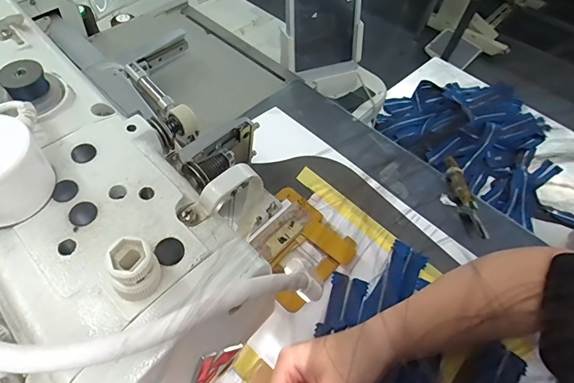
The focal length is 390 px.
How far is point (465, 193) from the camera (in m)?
0.495
